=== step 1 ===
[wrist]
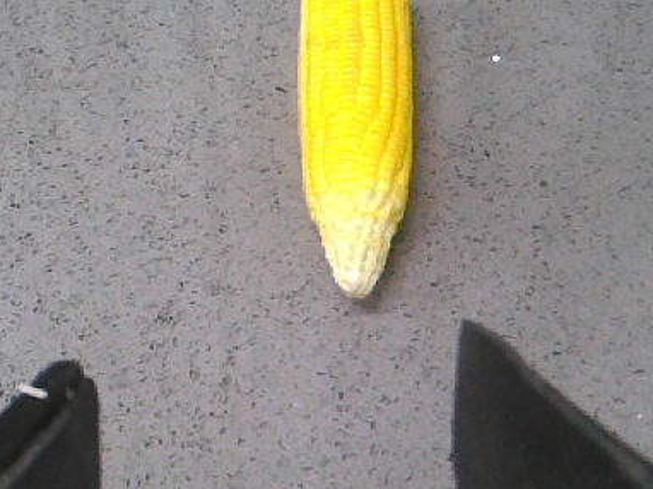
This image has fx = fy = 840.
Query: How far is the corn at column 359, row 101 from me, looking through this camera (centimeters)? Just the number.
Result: 32.7
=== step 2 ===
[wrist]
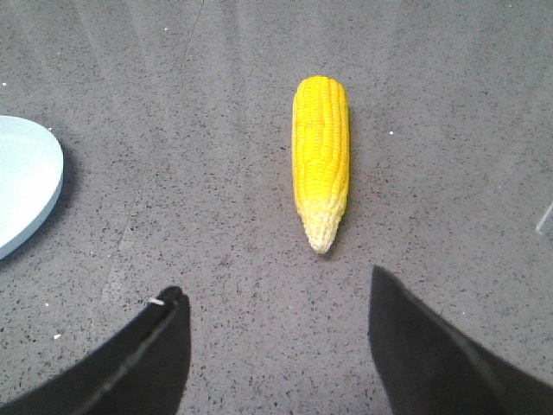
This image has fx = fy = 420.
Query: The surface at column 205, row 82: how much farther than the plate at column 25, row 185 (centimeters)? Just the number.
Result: 10.1
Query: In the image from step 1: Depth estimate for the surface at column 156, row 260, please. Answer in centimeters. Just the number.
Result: 33.3
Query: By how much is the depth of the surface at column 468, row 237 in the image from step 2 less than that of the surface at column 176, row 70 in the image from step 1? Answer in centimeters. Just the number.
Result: 7.0
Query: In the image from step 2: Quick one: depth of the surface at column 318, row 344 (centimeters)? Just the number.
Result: 27.8
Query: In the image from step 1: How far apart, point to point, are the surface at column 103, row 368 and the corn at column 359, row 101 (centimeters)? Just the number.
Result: 13.9
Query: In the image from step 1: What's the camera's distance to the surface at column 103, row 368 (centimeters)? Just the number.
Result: 30.4
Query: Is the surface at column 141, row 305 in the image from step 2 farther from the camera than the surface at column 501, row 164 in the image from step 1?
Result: nope
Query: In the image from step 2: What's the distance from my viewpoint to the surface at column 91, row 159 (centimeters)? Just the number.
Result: 39.6
